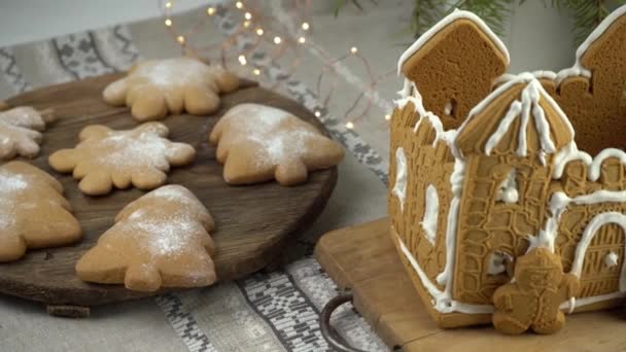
1. Of the gingerbread house wall at pixel column 417, row 189 and the spot at column 257, row 201, which is a longer way from the camera? Answer in a sentence.
Comparing the gingerbread house wall at pixel column 417, row 189 with the spot at column 257, row 201, the object at greater depth is the spot at column 257, row 201.
2. For my depth test, please say which of the gingerbread man figure at pixel column 534, row 294 and the gingerbread cookie at pixel column 122, row 157 is the farther object. Answer in a sentence.
Between the gingerbread man figure at pixel column 534, row 294 and the gingerbread cookie at pixel column 122, row 157, the object deeper in the scene is the gingerbread cookie.
3. The gingerbread house roof at pixel column 516, row 121 — depth (inches)? Roughly is fine. Answer in a sentence.
The gingerbread house roof at pixel column 516, row 121 appears at a camera distance of 30 inches.
4. Tell me if the spot at column 357, row 16 is nearer to the camera than 84 inches. True or false?
True.
5. What's the camera depth reading for the spot at column 186, row 257 (inches)? Roughly is fine. Answer in a sentence.
By my estimate, the spot at column 186, row 257 is 35 inches from the camera.
6. What distance is the spot at column 422, row 59 from the camera at (inches)? Roughly is fine. Answer in a sentence.
The range from the camera to the spot at column 422, row 59 is 33 inches.
7. How far is the gingerbread man figure at pixel column 534, row 294 away from the spot at column 357, row 16 (inches)? Roughly is fine. Answer in a sentence.
The segment joining the gingerbread man figure at pixel column 534, row 294 and the spot at column 357, row 16 has a length of 22 inches.
